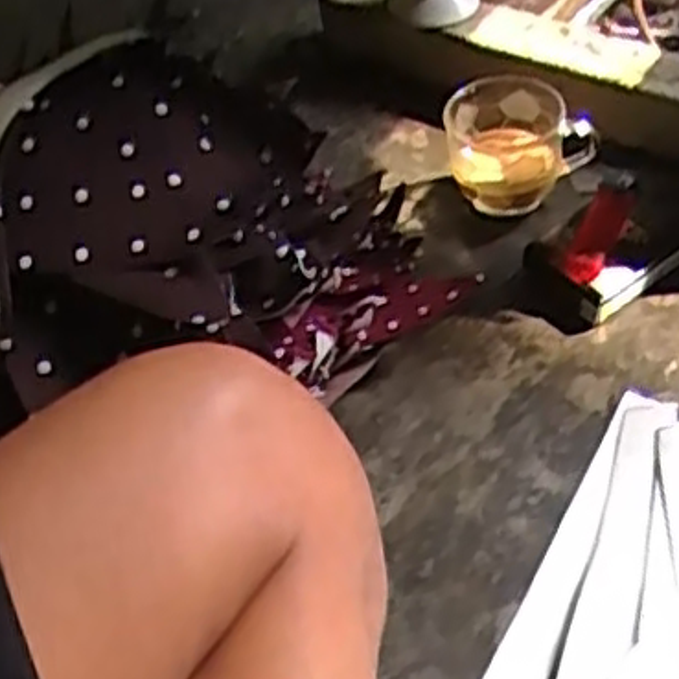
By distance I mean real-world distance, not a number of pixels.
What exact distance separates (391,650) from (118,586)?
184 mm

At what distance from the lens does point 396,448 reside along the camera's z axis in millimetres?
587

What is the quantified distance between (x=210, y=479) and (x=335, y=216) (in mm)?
211

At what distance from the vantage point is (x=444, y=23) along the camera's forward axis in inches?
30.42

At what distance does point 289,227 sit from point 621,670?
0.261 meters

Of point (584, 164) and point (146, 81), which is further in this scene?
point (584, 164)

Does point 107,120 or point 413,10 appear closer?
point 107,120

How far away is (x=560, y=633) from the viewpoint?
490 mm

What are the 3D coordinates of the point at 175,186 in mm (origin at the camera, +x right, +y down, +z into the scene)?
(-78, -73, 544)

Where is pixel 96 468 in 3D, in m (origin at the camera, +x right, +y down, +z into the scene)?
(-0.082, 0.044, 0.384)

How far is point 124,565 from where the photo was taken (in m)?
0.363

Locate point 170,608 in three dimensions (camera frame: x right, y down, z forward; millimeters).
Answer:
(-55, 87, 363)

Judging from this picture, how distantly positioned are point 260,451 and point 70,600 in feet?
0.278

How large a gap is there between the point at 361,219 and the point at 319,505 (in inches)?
8.29

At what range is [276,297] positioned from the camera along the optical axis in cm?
52.5

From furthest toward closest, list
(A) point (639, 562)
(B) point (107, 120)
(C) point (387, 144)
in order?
1. (C) point (387, 144)
2. (B) point (107, 120)
3. (A) point (639, 562)

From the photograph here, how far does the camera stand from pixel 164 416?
40.2 cm

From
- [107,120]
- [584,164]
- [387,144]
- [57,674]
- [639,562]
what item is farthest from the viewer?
[387,144]

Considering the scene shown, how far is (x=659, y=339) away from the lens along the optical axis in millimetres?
616

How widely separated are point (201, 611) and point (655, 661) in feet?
0.694

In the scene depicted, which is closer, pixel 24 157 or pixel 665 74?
pixel 24 157

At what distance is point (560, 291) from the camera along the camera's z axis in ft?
2.070

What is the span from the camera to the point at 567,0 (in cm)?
82.2
